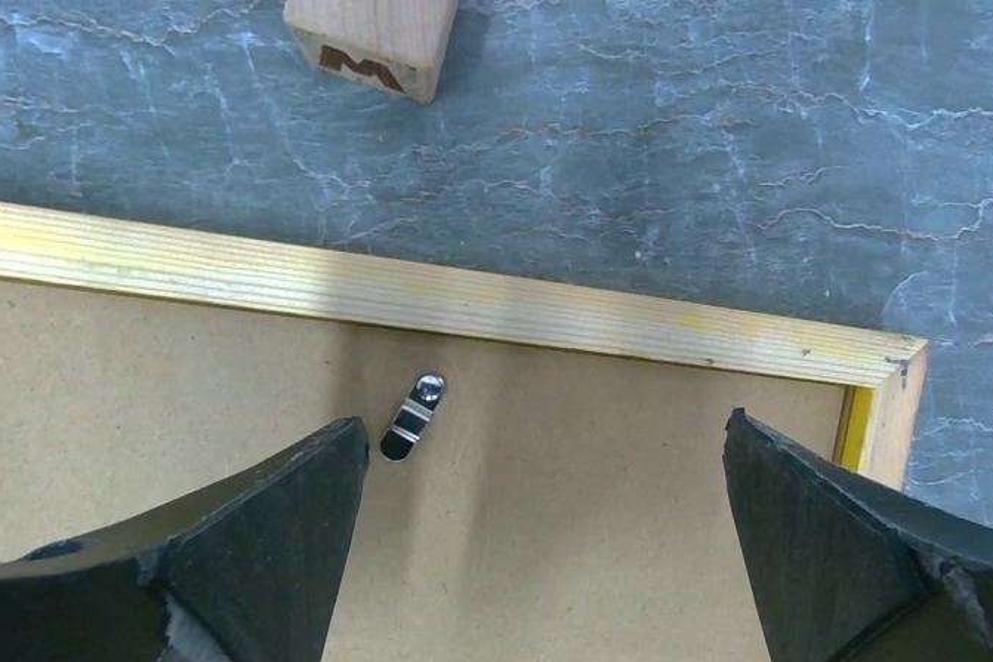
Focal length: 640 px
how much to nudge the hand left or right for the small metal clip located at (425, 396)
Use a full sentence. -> I need to move sideways to line up with the small metal clip located at (425, 396), and the move is 30 millimeters to the left.
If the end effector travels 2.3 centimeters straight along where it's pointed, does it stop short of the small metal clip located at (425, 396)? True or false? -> False
